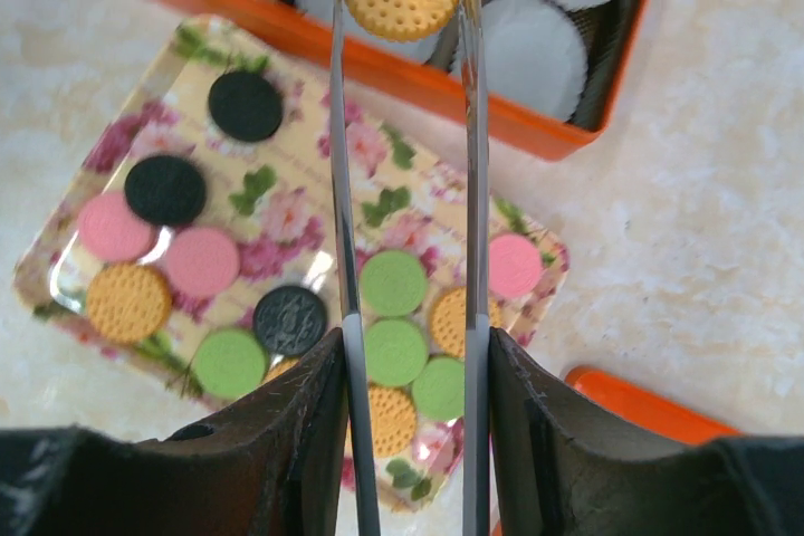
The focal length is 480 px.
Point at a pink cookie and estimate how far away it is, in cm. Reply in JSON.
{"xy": [116, 235], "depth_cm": 29.7}
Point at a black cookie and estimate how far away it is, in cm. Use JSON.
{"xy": [245, 99], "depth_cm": 30.5}
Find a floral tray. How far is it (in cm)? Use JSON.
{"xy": [268, 178], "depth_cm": 31.5}
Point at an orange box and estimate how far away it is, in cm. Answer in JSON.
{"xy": [409, 80], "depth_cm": 29.1}
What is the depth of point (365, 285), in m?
0.32
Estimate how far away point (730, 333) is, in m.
0.36
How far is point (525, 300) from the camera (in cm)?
34.0
